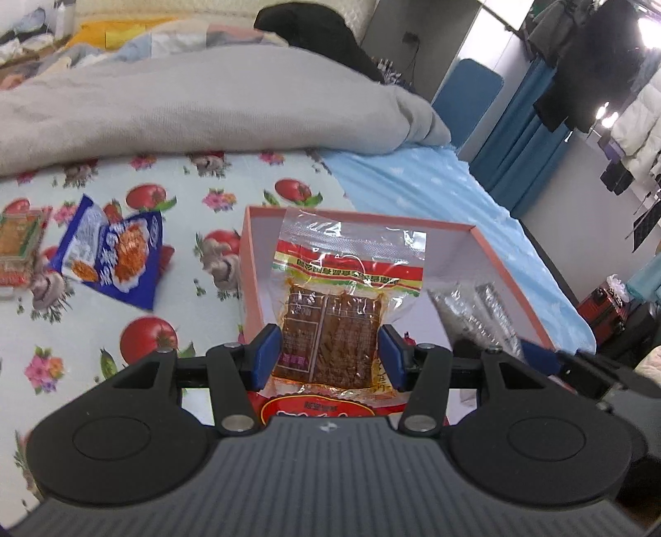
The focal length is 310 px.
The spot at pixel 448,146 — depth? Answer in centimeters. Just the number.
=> 99.6
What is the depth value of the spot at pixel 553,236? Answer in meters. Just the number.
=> 1.860
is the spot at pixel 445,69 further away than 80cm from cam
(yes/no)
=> Yes.
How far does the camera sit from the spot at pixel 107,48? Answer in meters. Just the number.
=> 0.853
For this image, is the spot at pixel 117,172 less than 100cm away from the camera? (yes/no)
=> Yes.
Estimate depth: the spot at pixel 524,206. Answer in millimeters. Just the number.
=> 2000
